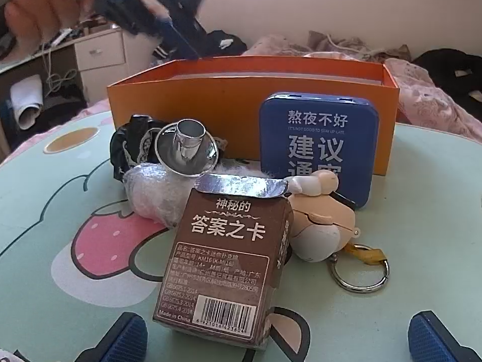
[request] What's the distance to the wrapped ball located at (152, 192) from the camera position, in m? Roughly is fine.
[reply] 0.17 m
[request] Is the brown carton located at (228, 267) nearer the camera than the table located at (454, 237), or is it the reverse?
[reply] the brown carton
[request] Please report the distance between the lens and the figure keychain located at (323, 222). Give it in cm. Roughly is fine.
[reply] 14 cm
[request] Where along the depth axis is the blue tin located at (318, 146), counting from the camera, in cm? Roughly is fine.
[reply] 17 cm
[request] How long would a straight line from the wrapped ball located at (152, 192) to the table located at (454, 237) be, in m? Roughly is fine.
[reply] 0.18 m
